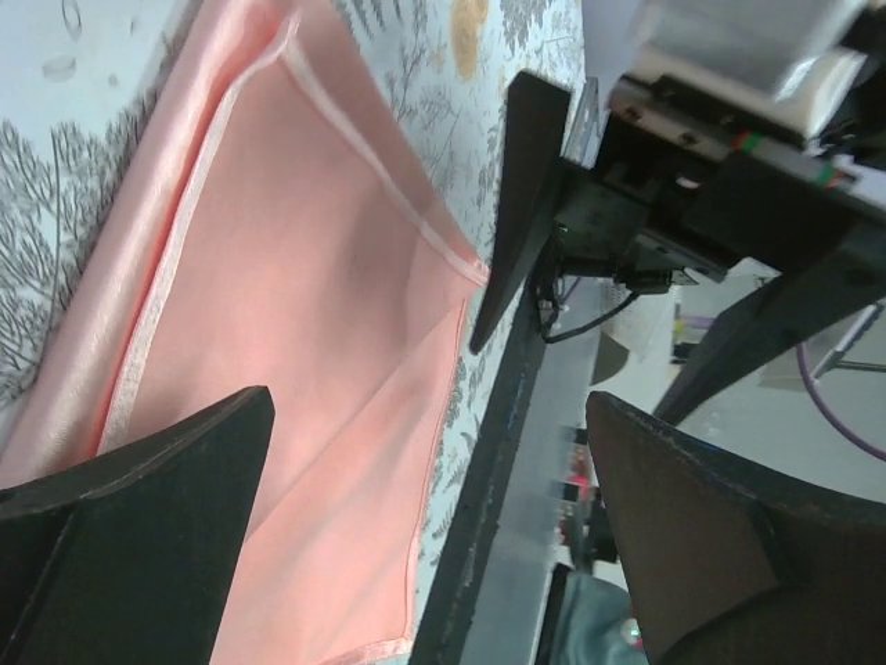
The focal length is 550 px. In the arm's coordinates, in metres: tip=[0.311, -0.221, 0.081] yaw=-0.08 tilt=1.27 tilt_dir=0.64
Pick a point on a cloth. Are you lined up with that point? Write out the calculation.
Cloth: at (314, 276)
Where the gripper would land, going straight down: (240, 377)
Gap right in the picture ≈ 0.041 m
Gap up in the picture ≈ 0.029 m
Picture right, in the arm's axes = (cos(yaw), sin(yaw)) = (cos(-0.08), sin(-0.08)) = (0.997, -0.080)
Picture up, in the arm's axes = (-sin(yaw), cos(yaw)) = (0.080, 0.997)
Move = gap right × picture right + gap up × picture up = 0.041 × (0.997, -0.080) + 0.029 × (0.080, 0.997) = (0.043, 0.026) m
Target = tip + move = (0.311, -0.221) + (0.043, 0.026) = (0.354, -0.195) m
Distance to move = √(0.043² + 0.026²) = 0.050 m
Lined up (within 0.02 m)? 0.050 ≥ 0.02, so no
